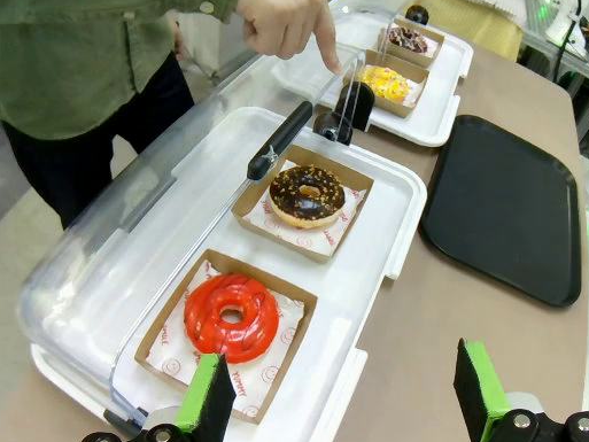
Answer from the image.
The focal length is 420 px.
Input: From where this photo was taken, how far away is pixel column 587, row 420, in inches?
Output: 3.1 in or so.
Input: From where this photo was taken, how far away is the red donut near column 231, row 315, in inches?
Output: 16.4 in or so.
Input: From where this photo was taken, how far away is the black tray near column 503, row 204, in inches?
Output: 23.1 in or so.
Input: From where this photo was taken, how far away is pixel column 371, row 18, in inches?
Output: 23.0 in or so.
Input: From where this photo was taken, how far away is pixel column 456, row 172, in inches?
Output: 24.3 in or so.
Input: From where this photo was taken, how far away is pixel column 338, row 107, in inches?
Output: 22.5 in or so.
